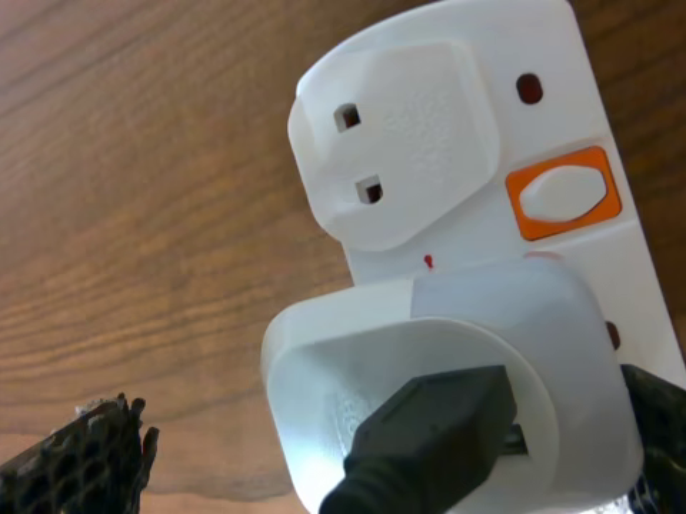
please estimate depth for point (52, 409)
Approx. 22.0 centimeters.
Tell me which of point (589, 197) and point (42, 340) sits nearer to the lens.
Point (589, 197).
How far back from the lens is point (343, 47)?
Approx. 10.8 centimeters.
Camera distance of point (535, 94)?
Approx. 9.4 centimeters.
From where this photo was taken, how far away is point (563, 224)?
Approx. 9.6 centimeters.
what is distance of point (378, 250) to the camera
Approx. 11.0 centimeters.
